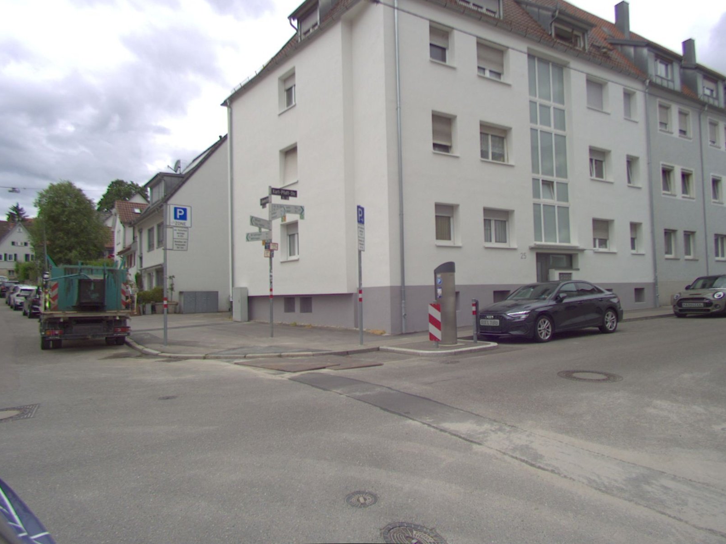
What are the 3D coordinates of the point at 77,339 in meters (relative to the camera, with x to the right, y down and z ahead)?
(-7.44, 1.72, 11.78)

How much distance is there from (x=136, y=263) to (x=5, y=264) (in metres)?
63.1

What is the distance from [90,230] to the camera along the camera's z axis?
47.1 meters

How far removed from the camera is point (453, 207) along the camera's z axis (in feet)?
46.4

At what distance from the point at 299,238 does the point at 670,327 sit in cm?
1172

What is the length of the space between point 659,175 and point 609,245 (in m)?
5.40

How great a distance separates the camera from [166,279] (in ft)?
85.7

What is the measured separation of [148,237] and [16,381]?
22700 mm

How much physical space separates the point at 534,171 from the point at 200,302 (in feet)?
63.3

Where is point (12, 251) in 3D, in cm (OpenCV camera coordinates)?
(-6015, -335, 7741)

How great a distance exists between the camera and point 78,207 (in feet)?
153

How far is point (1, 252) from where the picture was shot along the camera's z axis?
7639 centimetres

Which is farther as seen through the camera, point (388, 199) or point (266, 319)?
point (266, 319)

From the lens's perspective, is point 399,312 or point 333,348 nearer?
point 333,348

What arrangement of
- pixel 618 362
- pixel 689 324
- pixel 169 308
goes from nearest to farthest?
pixel 618 362
pixel 689 324
pixel 169 308

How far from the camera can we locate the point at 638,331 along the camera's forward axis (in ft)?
40.6

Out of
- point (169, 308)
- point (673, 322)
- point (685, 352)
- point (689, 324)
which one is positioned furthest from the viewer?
point (169, 308)

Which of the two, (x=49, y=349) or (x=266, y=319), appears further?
(x=266, y=319)

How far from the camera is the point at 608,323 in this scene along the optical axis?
38.7ft

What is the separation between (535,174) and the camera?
53.8 ft

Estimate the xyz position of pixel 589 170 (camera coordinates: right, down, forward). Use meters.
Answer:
(9.07, -3.96, 18.12)

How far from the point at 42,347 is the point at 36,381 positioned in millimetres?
4902

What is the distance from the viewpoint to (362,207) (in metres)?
13.7
